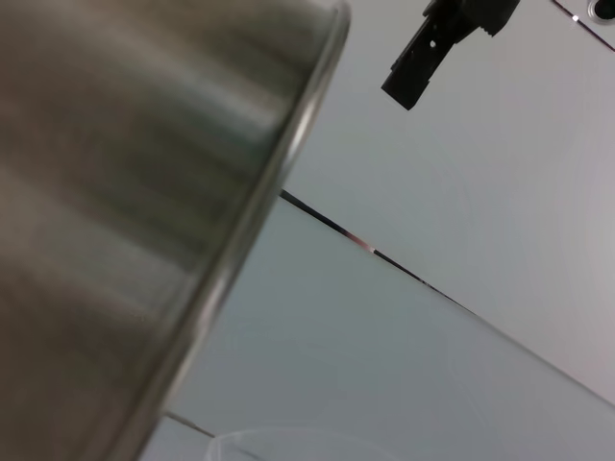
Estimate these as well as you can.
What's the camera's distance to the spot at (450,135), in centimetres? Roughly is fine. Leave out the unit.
77
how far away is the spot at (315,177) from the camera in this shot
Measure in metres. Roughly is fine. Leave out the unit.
0.83
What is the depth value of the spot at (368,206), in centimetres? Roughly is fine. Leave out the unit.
84
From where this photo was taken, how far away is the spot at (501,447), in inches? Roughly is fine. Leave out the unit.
28
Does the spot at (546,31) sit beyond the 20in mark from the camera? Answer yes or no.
yes
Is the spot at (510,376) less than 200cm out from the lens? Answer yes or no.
yes
